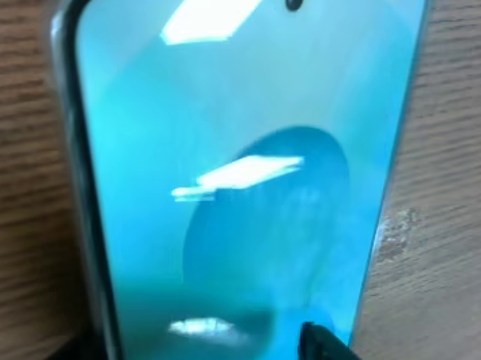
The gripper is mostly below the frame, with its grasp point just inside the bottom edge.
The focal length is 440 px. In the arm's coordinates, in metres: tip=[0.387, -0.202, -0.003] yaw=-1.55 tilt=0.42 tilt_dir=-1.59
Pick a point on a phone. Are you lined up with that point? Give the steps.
Phone: pixel (235, 57)
Where the gripper would land: (206, 344)
Gap right in the picture ≈ 0.005 m
Gap up in the picture ≈ 0.060 m
Picture right, in the arm's axes = (cos(yaw), sin(yaw)) = (cos(-1.55), sin(-1.55)) = (0.021, -1.000)
Picture up, in the arm's axes = (-sin(yaw), cos(yaw)) = (1.000, 0.021)
Move = gap right × picture right + gap up × picture up = 0.005 × (0.021, -1.000) + 0.060 × (1.000, 0.021) = (0.060, -0.004) m
Goal = tip + move = (0.387, -0.202) + (0.060, -0.004) = (0.447, -0.206) m
Length of the move = √(0.060² + (-0.004)²) = 0.060 m
Lined up (within 0.02 m)? 0.060 ≥ 0.02, so no
